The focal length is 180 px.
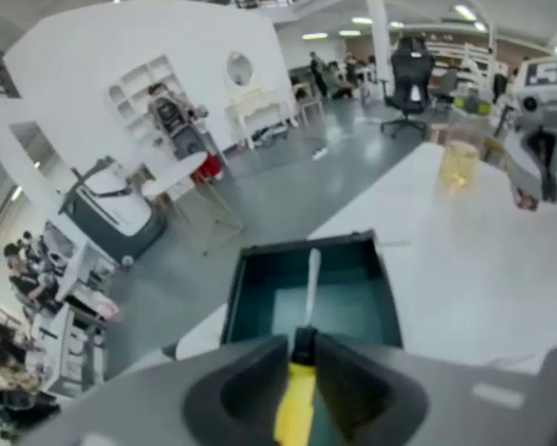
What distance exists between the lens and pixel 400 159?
5.333 ft

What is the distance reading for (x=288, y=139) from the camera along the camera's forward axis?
2754mm

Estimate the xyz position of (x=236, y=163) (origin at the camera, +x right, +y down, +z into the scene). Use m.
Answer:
(-0.637, -0.904, 2.732)

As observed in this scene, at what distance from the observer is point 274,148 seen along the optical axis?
2.68m

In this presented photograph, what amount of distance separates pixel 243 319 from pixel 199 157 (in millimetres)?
1306

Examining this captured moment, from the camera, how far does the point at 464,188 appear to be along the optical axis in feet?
0.82

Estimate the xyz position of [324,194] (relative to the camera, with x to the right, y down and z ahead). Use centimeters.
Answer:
(39.7, -25.1, 157.7)

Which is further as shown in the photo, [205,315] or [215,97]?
[215,97]

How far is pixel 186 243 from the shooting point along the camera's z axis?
1719 millimetres

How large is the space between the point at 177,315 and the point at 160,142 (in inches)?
88.88

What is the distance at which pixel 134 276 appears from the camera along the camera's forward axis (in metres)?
1.68

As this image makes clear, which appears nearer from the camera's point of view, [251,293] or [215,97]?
[251,293]

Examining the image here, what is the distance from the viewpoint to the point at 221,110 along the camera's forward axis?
274.8cm

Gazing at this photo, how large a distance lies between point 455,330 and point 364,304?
0.11 metres

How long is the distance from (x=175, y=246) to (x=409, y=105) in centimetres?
292.0

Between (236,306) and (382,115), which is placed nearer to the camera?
(236,306)

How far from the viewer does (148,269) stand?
5.463 feet
